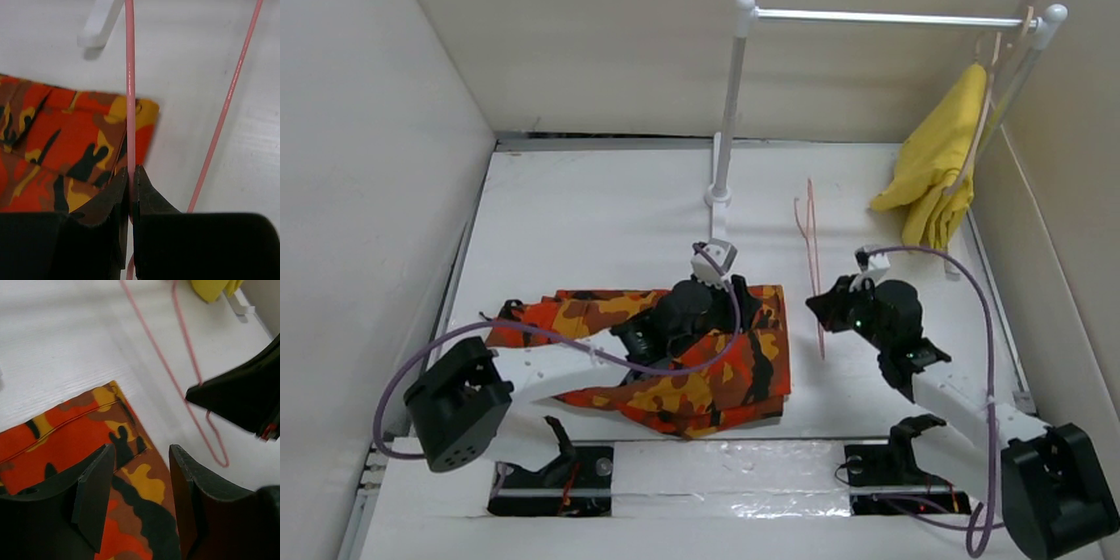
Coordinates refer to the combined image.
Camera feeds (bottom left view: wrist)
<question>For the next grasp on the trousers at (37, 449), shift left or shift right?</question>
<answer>To line up with the trousers at (37, 449), the gripper must shift left.</answer>
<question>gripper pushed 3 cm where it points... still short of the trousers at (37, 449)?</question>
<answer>yes</answer>
